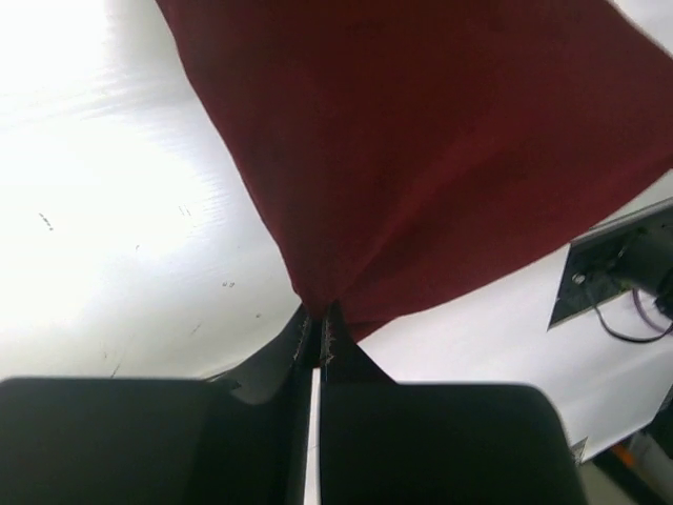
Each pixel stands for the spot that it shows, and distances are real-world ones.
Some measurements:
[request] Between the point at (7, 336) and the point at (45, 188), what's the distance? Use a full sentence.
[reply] Between the point at (7, 336) and the point at (45, 188), the distance is 10.5 cm.
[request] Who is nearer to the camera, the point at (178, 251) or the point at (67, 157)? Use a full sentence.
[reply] Checking the point at (178, 251) against the point at (67, 157), the one with less depth is the point at (67, 157).
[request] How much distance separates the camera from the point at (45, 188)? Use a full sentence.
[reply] In camera coordinates, the point at (45, 188) has a depth of 22.9 cm.
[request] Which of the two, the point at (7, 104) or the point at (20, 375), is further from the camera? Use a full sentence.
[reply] Looking at the point at (7, 104) and the point at (20, 375), the one further back is the point at (20, 375).
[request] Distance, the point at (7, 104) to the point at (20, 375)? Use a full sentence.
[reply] The distance from the point at (7, 104) to the point at (20, 375) is 17.9 cm.
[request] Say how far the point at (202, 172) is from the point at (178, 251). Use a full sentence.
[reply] distance from the point at (202, 172) to the point at (178, 251) is roughly 5.8 cm
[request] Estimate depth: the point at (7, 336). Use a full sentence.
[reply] From the viewpoint of this photo, the point at (7, 336) is 26.1 cm away.
